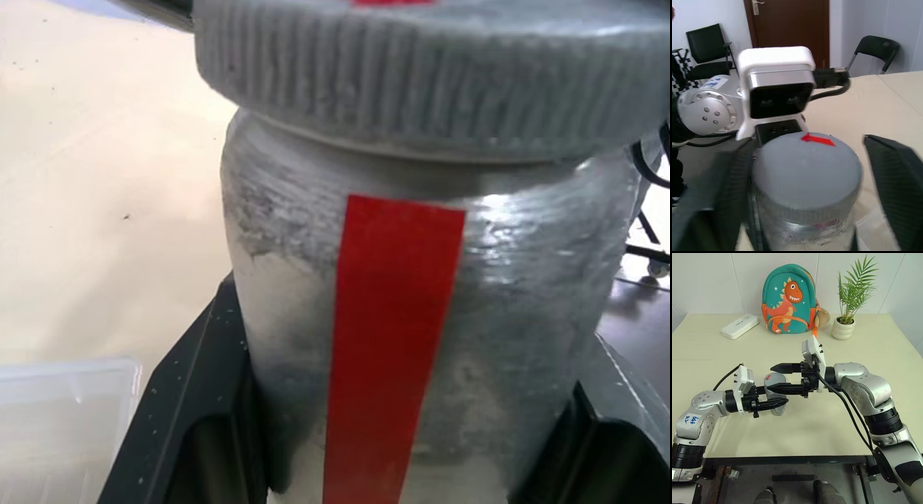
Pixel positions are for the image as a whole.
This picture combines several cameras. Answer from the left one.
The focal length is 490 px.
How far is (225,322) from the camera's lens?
0.071 meters

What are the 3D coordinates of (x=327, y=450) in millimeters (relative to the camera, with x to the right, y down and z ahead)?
(-1, 24, 60)

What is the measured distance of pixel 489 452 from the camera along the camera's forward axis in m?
0.059

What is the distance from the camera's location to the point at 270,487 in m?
0.074

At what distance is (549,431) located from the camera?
0.063 m

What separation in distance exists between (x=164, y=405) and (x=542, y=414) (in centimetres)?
4.6

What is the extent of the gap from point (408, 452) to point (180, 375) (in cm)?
3.0

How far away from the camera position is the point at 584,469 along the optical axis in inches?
2.40

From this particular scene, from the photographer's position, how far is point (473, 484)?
62mm

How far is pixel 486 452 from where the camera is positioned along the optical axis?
0.059 m

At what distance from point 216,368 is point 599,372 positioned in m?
0.050

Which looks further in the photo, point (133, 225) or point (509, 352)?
point (133, 225)

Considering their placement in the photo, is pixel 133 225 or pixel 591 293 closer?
pixel 591 293

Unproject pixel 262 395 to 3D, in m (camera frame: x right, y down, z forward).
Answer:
(-0.009, 0.019, 0.064)

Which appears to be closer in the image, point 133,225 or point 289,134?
point 289,134

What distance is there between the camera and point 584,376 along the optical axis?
2.47 inches
